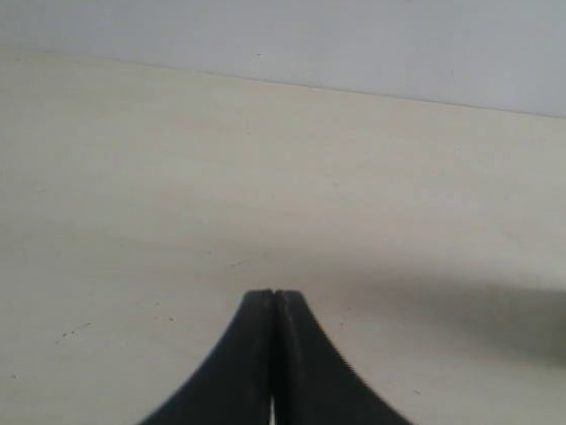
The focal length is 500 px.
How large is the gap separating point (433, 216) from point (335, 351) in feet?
1.311

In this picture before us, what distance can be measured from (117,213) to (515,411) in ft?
1.044

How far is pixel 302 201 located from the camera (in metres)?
0.461

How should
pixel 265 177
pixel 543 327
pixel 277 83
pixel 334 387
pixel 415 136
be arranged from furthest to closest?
pixel 277 83 > pixel 415 136 > pixel 265 177 > pixel 543 327 > pixel 334 387

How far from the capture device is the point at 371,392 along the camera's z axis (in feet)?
0.256

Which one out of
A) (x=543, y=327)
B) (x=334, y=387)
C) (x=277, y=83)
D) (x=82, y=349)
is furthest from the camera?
(x=277, y=83)

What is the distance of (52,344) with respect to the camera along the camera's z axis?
1.015 feet

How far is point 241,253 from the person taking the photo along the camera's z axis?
395mm

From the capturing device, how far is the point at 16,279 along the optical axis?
34.6 centimetres

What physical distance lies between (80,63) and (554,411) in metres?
0.617

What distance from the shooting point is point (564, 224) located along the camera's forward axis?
0.487 metres

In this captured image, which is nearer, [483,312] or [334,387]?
[334,387]

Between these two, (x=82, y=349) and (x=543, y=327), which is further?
(x=543, y=327)

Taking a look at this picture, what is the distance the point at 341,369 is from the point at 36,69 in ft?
2.097

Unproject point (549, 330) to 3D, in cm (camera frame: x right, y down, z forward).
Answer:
(19.2, 8.5, 37.3)

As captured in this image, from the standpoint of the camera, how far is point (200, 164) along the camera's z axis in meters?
0.486

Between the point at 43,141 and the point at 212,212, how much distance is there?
19.3 cm

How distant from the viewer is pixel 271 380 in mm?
100

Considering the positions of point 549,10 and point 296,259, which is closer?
point 296,259

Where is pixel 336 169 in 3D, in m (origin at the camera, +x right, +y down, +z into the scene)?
(0.055, -0.044, 0.512)

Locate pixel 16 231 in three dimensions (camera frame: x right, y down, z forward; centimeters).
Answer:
(-20.3, 1.5, 38.3)

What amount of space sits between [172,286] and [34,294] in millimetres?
90

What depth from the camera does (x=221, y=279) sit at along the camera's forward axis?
369mm
